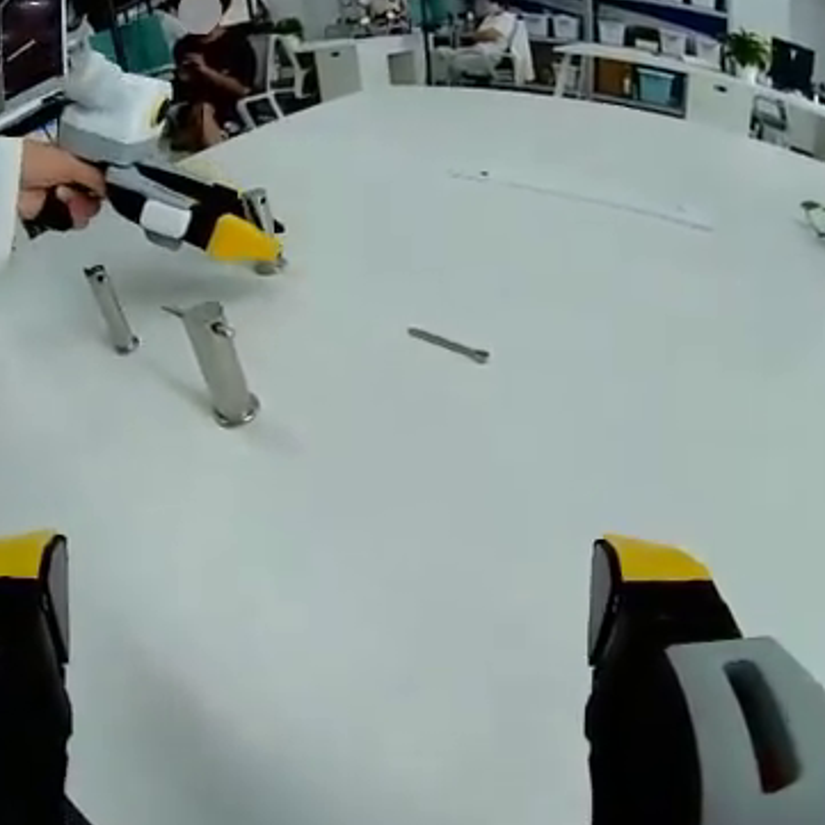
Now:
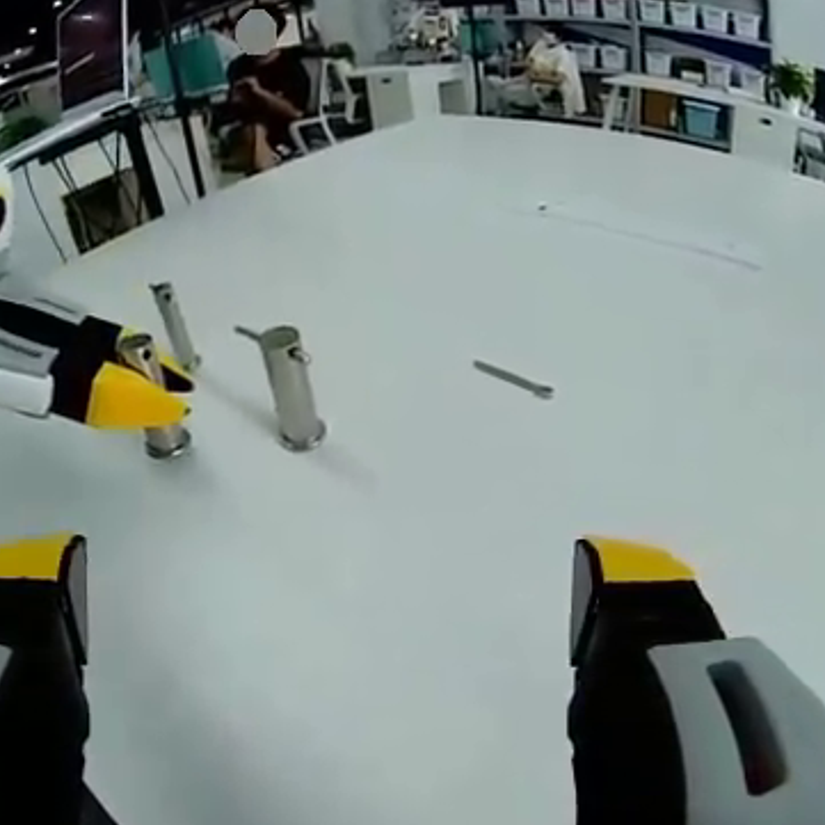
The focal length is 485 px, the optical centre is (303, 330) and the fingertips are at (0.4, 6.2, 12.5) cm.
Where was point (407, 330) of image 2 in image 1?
[342, 300]
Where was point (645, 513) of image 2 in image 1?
[596, 487]
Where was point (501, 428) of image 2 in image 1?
[436, 397]
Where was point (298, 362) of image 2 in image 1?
[222, 336]
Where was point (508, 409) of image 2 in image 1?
[444, 377]
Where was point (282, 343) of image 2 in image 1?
[206, 319]
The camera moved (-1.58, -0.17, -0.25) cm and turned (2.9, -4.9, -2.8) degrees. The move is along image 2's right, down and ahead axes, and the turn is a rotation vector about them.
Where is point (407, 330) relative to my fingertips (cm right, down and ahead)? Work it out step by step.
Same point in image 1: (342, 300)
Lens distortion: too large to triangulate
Depth by eye ≈ 32.4 cm
Right of the camera ≈ 7.1 cm
Down from the camera ≈ 0.0 cm
Offset = (right, down, depth) - fingertips = (7.1, 0.0, 32.4) - (0.4, 6.2, 12.5) = (6.7, -6.2, 19.9) cm
If I closed now, would that point be between the fingertips? no
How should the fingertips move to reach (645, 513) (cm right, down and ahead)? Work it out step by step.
Same point in image 1: (596, 487)
Lens distortion: too large to triangulate
Depth by eye ≈ 16.6 cm
Right of the camera ≈ 15.3 cm
Down from the camera ≈ 8.2 cm
Offset = (right, down, depth) - fingertips = (15.3, 8.2, 16.6) - (0.4, 6.2, 12.5) = (14.9, 2.0, 4.1) cm
If I closed now, would that point be between the fingertips? no
